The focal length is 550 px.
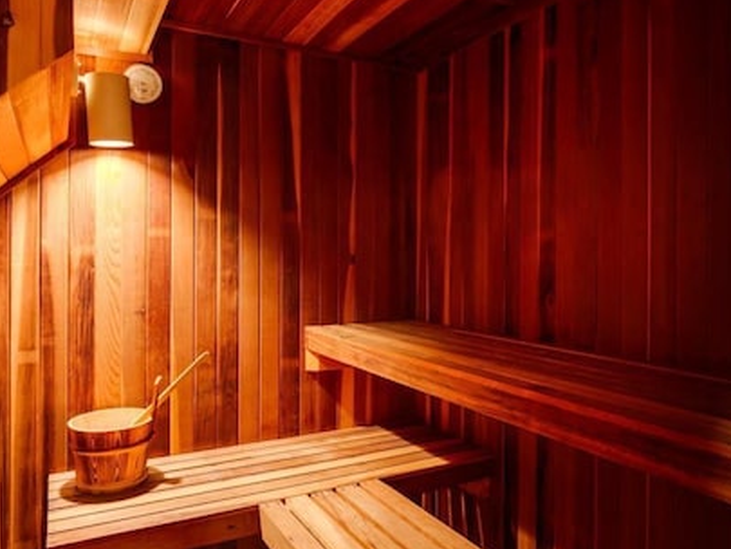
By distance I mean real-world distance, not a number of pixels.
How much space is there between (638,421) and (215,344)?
194 centimetres

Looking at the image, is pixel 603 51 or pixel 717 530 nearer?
pixel 717 530

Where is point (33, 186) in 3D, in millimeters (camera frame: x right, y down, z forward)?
(-1386, -365, 2305)

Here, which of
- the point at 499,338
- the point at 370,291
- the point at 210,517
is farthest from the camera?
the point at 370,291

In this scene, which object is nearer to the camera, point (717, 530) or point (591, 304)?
point (717, 530)

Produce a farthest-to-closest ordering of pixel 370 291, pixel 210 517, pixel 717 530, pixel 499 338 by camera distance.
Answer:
pixel 370 291, pixel 499 338, pixel 210 517, pixel 717 530

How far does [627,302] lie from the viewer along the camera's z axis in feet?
6.37

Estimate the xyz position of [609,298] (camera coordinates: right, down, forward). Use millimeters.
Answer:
(887, 89, 2004)

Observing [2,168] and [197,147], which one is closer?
[2,168]

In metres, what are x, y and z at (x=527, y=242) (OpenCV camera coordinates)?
(0.69, -0.13, 2.35)

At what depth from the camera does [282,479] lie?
230 cm

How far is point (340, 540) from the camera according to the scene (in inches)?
70.7

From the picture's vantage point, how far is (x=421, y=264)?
3.12m

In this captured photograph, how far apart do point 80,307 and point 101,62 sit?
1078 millimetres

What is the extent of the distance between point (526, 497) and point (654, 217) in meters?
1.28

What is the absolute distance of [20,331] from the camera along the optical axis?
7.51ft

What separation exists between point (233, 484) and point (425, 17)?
86.4 inches

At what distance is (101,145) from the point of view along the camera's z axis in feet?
7.43

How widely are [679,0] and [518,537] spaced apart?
83.6 inches

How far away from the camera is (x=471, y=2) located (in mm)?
2357

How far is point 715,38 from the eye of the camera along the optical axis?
1.67 m

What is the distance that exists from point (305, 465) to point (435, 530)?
29.4 inches

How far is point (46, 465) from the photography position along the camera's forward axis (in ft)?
7.67
